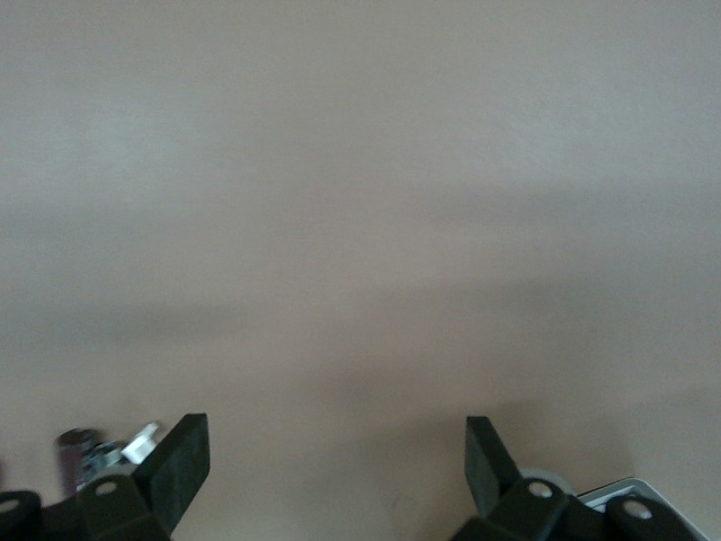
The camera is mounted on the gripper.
farther of the spot at pixel x=486, y=99 and the spot at pixel x=700, y=354 ... the spot at pixel x=700, y=354
the spot at pixel x=443, y=150 depth (from camera) ... 39.8cm
farther from lens, the spot at pixel x=665, y=410 or the spot at pixel x=677, y=159 ... the spot at pixel x=665, y=410
depth at the spot at pixel x=411, y=242 ... 41.6cm
the spot at pixel x=419, y=461 depth from viewpoint ... 47.1cm
